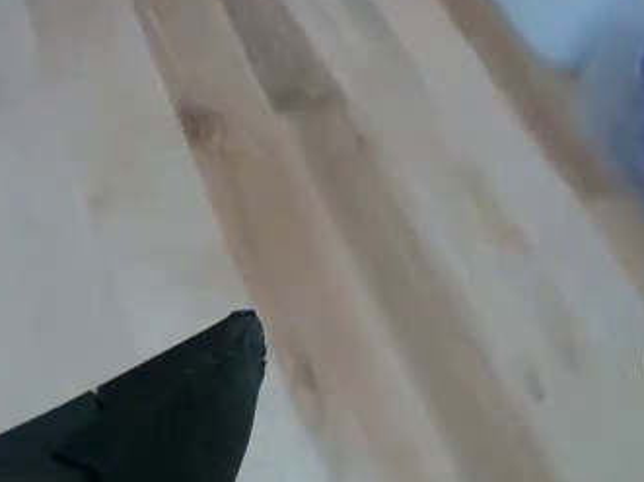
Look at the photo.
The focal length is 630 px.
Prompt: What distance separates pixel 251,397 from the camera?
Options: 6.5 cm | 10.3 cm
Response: 10.3 cm

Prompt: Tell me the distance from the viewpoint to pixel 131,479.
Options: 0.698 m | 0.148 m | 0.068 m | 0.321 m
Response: 0.068 m

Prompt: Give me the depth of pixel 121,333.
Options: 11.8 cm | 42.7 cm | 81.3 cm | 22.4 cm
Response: 22.4 cm

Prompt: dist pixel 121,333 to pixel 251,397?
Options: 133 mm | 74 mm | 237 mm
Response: 133 mm

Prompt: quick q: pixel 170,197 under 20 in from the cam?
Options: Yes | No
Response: Yes

